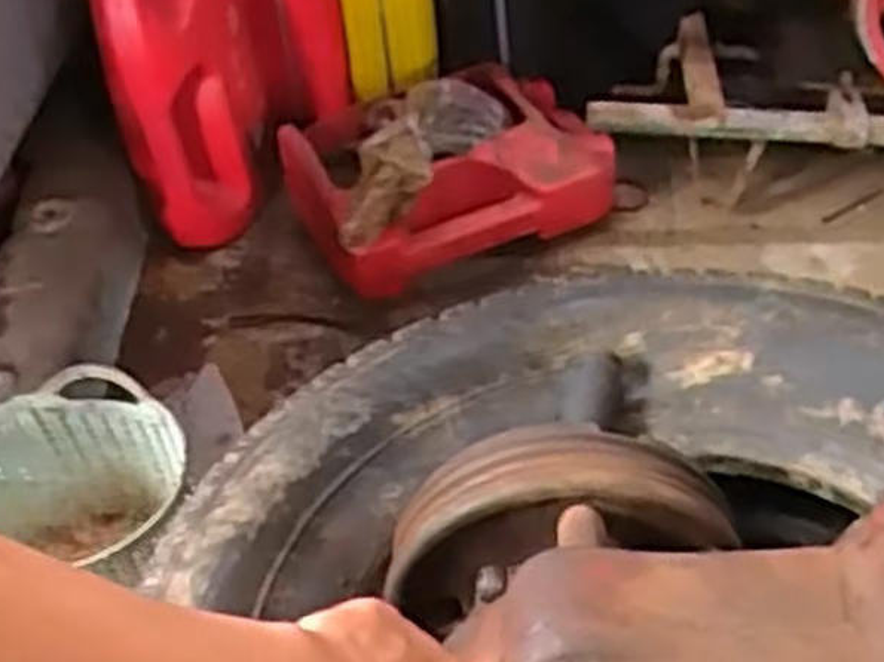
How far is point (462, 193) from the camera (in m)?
1.043
